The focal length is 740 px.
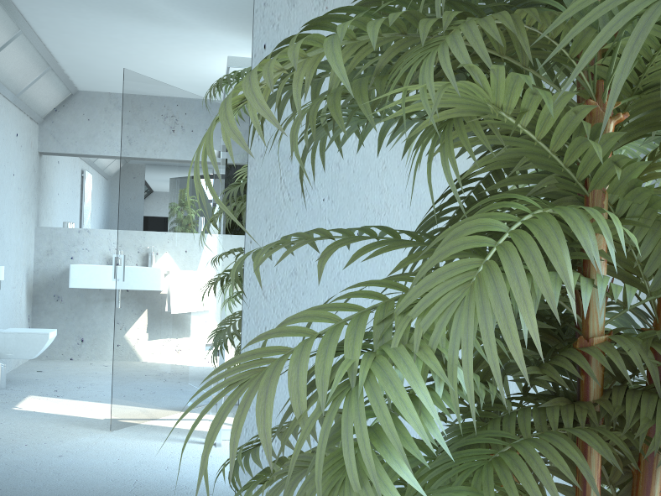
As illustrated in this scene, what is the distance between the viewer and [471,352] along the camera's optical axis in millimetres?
625

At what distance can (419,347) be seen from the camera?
65 centimetres

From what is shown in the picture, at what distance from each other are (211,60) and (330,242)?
547mm

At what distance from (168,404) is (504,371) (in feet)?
3.88

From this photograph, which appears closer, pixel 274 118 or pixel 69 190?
pixel 274 118

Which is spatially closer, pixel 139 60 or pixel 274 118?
pixel 274 118

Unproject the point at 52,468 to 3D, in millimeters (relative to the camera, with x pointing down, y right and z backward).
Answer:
(539, -680, -1794)

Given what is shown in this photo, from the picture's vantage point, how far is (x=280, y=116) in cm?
102

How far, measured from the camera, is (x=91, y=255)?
5.96ft

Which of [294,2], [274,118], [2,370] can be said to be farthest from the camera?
[294,2]

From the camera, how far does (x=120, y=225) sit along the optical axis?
1829 millimetres

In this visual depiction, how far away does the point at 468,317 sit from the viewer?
637mm

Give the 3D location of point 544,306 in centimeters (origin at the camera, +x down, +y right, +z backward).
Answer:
(7, 24, -83)

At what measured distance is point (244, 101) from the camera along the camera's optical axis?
690 millimetres

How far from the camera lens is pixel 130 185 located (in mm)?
1834

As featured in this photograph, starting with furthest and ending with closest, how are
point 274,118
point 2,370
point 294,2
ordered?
point 294,2 → point 2,370 → point 274,118

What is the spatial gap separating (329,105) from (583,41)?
265mm

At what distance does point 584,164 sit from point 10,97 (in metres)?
1.47

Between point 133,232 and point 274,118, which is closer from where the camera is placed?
point 274,118

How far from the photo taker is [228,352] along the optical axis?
1870 millimetres

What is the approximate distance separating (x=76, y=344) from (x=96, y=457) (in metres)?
0.28

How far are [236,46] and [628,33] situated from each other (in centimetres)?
122

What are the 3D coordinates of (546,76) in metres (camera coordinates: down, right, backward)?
(-0.32, 0.40, -1.41)
